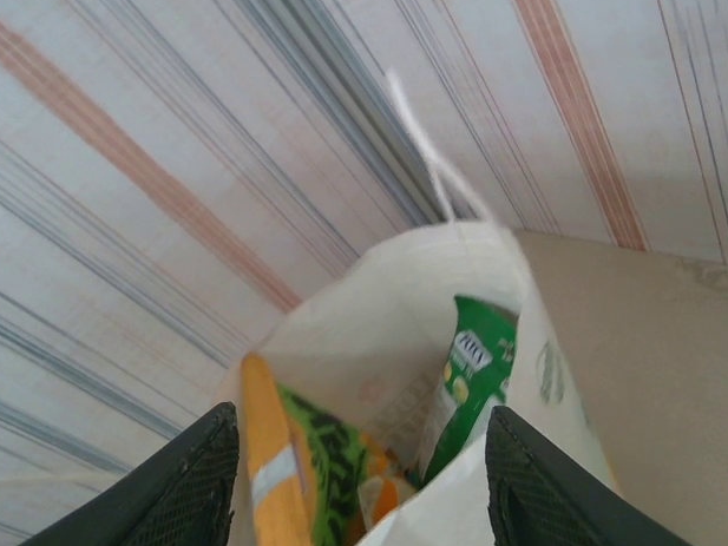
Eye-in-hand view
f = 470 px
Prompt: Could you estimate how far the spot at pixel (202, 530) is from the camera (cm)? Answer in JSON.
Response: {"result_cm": 8.0}

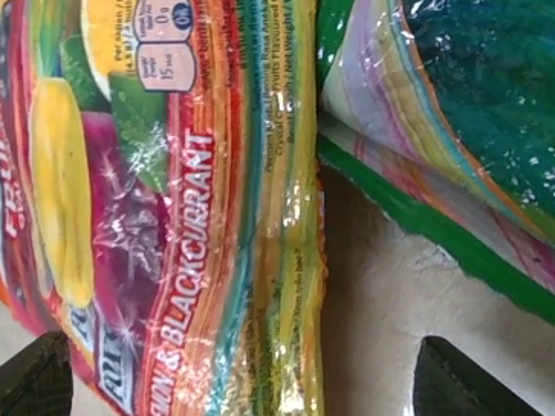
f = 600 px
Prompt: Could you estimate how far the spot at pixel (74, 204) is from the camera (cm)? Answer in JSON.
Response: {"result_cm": 12.4}

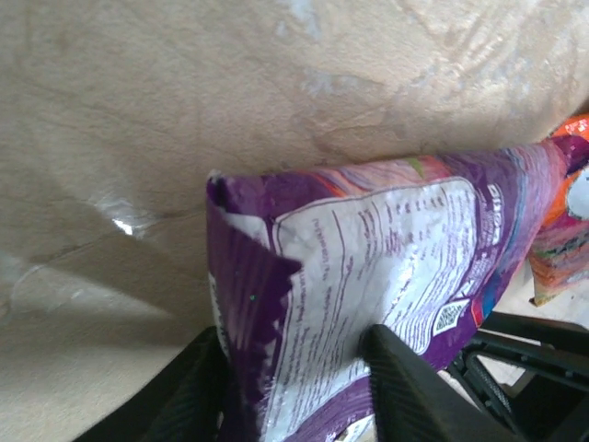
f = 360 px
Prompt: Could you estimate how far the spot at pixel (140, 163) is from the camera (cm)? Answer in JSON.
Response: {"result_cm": 6.5}

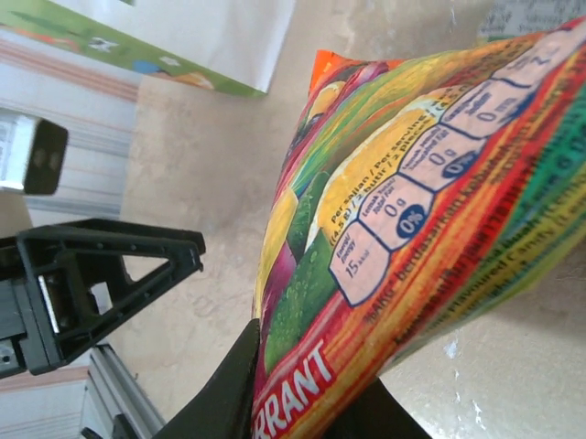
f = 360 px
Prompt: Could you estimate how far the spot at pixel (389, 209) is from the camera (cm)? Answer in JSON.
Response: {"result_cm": 6.3}

